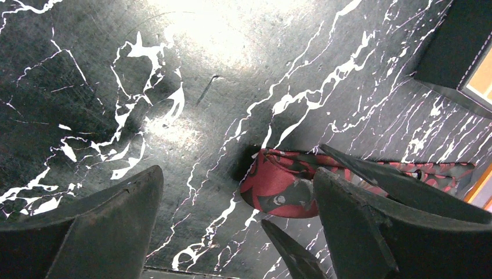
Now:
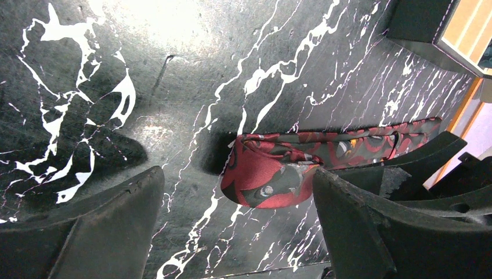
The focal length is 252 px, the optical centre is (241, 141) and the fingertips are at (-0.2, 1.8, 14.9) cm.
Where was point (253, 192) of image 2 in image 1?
[267, 199]
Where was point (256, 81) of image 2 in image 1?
[283, 104]
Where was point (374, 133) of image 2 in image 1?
[395, 168]
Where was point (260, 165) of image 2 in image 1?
[277, 176]
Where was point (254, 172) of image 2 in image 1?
[271, 181]
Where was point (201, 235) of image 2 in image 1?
[216, 232]
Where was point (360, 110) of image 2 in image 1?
[381, 143]
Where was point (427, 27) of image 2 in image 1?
[453, 74]
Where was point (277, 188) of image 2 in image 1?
[288, 198]
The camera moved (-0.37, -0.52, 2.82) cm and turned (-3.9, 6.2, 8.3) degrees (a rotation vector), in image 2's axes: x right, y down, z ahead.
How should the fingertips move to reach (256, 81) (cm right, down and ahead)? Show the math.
Same point in image 1: (283, 104)
Lens distortion: small
Without the rotation = (283, 104) rotated by (3.9, -6.2, -8.3) degrees = (249, 83)
Parallax in x = 249 - 256 = -7 px, too small to triangulate
Depth ≈ 18.1 cm
Right of the camera = (x - centre x) * depth / focal length = (256 - 241) * 18.1 / 252 = 1.1 cm
Down from the camera = (y - centre y) * depth / focal length = (81 - 141) * 18.1 / 252 = -4.3 cm
Offset = (right, down, depth) - fingertips = (1.1, -4.3, 18.1) - (-0.2, 1.8, 14.9) = (1.3, -6.1, 3.2) cm
Between the fingers? no
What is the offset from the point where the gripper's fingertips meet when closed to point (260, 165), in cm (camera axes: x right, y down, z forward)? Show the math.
Same point in image 1: (277, 176)
Lens distortion: small
Without the rotation = (277, 176) rotated by (3.9, -6.2, -8.3) degrees = (253, 155)
Parallax in y = 155 - 165 = -10 px
Pixels from centre = 155 - 141 = 14 px
Depth = (focal length * move down - pixels from centre * move ahead) / parallax = (252 * (-0.52) - 14 * 2.82) / (-10) = (-131.04 - 39.48) / (-10) = -170.52 / (-10) = 17.1 cm
Right of the camera = (x - centre x) * depth / focal length = (260 - 241) * 17.1 / 252 = 1.3 cm
Down from the camera = (y - centre y) * depth / focal length = (165 - 141) * 17.1 / 252 = 1.6 cm
Offset = (right, down, depth) - fingertips = (1.3, 1.6, 17.1) - (-0.2, 1.8, 14.9) = (1.5, -0.2, 2.2) cm
Between the fingers? maybe
